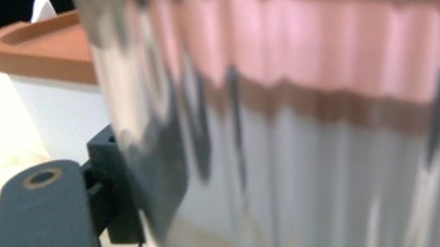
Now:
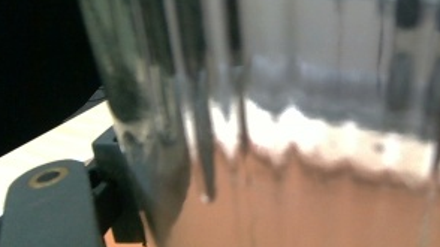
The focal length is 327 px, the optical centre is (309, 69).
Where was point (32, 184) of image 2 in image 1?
on the gripper
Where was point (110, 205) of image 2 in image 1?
on the gripper
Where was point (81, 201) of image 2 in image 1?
on the gripper
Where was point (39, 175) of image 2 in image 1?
on the gripper
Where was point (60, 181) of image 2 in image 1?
on the gripper
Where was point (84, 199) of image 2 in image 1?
on the gripper
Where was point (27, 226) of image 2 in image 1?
on the gripper
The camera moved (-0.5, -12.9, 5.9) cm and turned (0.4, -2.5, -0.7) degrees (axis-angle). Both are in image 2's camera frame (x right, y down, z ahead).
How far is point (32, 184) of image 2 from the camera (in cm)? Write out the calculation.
In image 1: it moves with the camera, so can't triangulate
Depth ≈ 6.4 cm
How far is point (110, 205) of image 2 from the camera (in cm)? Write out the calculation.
In image 1: it moves with the camera, so can't triangulate
Depth ≈ 7.2 cm
